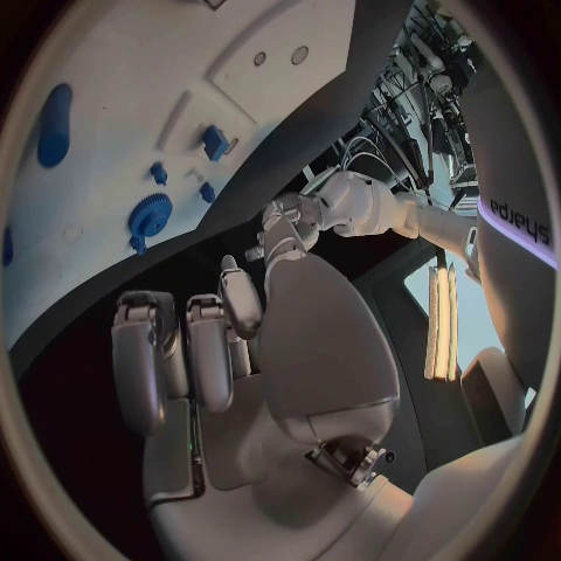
Work out whether the point at column 175, row 154 or the point at column 161, row 196 is the more distant one. -> The point at column 161, row 196 is farther.
Work out whether the point at column 355, row 269 or the point at column 173, row 133 is the more distant one. -> The point at column 355, row 269 is farther.
Work out whether the point at column 378, row 246 or the point at column 380, row 306 is the more distant one. -> The point at column 378, row 246 is farther.
Find out if the point at column 369, row 251 is farther than 5.6m from the camera -> Nope
need distance the point at column 173, row 133 to the point at column 175, row 154 -> It's about 0.03m.
Distance, the point at column 378, row 246 to the point at column 161, row 196? -> About 3.45m apart.
